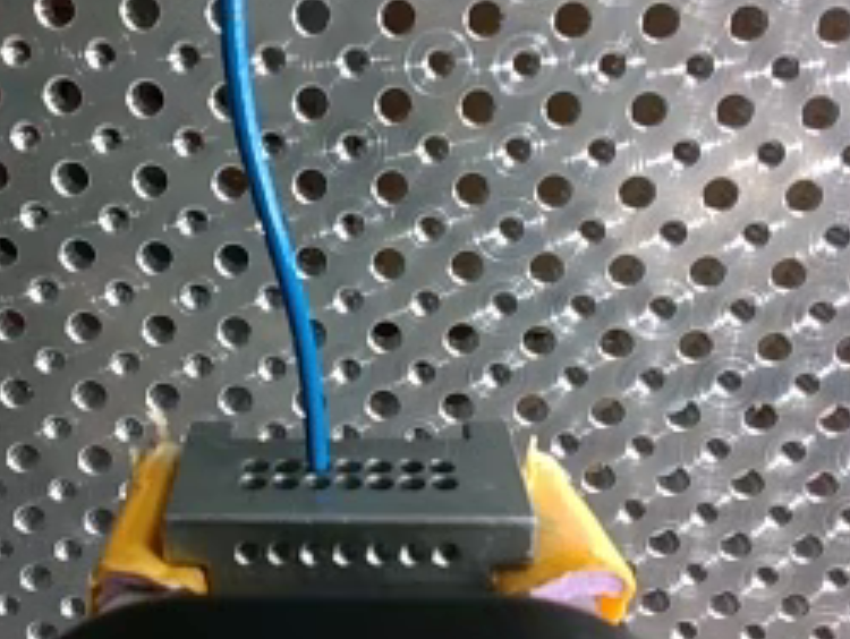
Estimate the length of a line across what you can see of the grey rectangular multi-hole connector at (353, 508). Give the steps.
Actual span ≈ 3.7 cm
Edge pixels: (167, 511), (531, 507)
Apparent span = √((531 - 167)² + (511 - 507)²) = 364 px
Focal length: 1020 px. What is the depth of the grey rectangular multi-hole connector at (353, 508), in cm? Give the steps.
Depth = focal length × actual span / apparent span = 1020 × 3.7 / 364 = 10.4 cm
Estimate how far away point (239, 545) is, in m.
0.10
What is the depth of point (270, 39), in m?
0.24
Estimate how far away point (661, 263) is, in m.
0.26
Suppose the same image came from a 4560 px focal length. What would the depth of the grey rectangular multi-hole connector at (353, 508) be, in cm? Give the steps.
Depth = focal length × actual span / apparent span = 4560 × 3.7 / 364 = 46.4 cm
